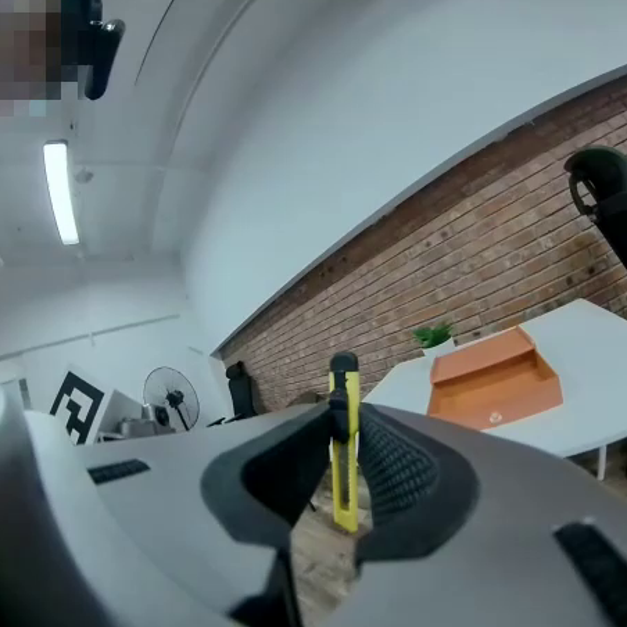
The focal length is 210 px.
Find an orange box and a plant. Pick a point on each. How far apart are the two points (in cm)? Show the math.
Orange box: pixel (494, 382), depth: about 39.3 cm
Plant: pixel (429, 337), depth: about 62.7 cm
Gap across the image: about 9.6 cm
Depth gap = 62.7 - 39.3 = 23.4 cm
Distance = sqrt(gap across the image^2 + depth gap^2) = sqrt(9.6^2 + 23.4^2) = 25.3 cm
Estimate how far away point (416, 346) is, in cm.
103.8
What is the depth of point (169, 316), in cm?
246.0
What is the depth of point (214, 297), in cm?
212.2
